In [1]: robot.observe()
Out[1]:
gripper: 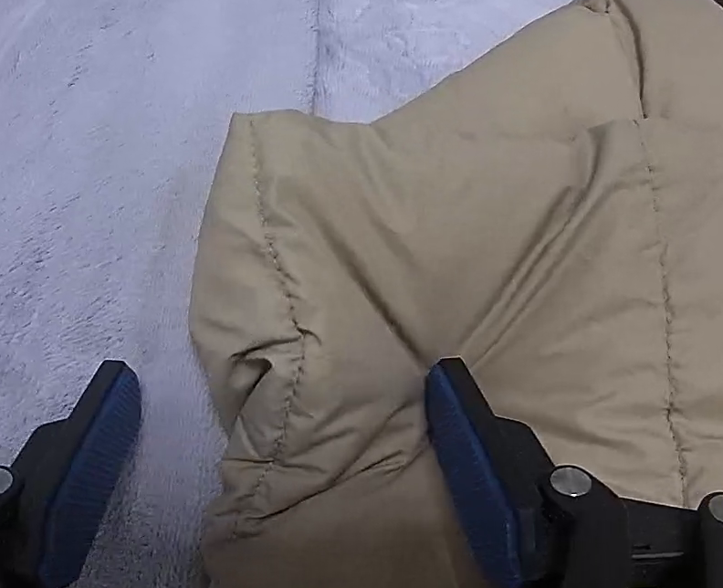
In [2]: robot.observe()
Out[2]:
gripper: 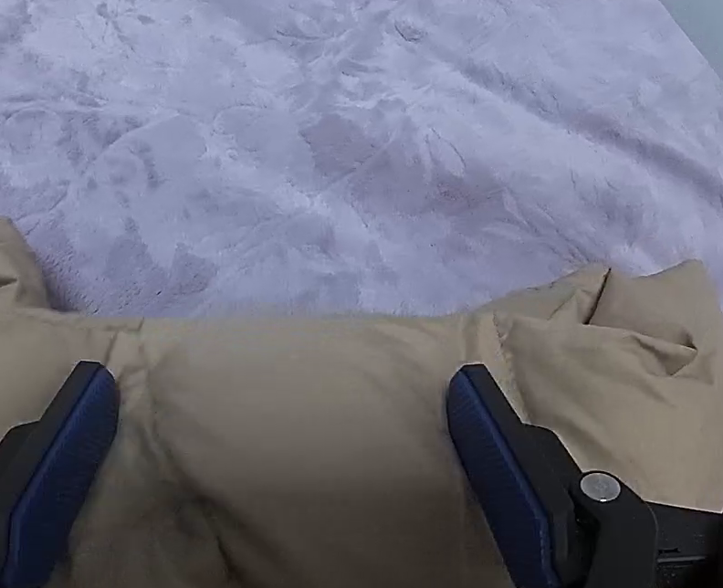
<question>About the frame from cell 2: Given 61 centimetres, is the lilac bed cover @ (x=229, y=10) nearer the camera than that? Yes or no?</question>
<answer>yes</answer>
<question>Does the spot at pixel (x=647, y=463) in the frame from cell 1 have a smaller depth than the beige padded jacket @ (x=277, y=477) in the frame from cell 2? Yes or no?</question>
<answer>yes</answer>
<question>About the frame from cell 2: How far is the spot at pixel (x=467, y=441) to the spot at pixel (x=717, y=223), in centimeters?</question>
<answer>27.7 centimetres</answer>
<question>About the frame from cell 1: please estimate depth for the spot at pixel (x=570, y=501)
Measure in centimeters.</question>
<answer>7.5 centimetres</answer>
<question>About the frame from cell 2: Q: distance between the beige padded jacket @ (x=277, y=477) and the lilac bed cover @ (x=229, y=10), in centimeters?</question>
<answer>22.8 centimetres</answer>
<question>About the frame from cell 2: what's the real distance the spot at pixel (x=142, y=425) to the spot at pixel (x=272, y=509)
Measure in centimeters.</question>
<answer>3.5 centimetres</answer>
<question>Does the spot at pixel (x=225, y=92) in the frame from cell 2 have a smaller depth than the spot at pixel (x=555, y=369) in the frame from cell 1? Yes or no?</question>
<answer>no</answer>
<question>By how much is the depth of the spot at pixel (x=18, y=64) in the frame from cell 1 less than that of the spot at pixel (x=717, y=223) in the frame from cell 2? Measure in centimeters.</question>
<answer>15.7 centimetres</answer>
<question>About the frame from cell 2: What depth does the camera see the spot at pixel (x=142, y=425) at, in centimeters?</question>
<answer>12.1 centimetres</answer>
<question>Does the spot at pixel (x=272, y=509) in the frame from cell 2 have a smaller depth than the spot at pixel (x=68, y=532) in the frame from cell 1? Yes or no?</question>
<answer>no</answer>
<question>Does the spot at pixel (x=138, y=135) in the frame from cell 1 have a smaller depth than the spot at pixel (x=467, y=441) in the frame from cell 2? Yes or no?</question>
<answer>no</answer>
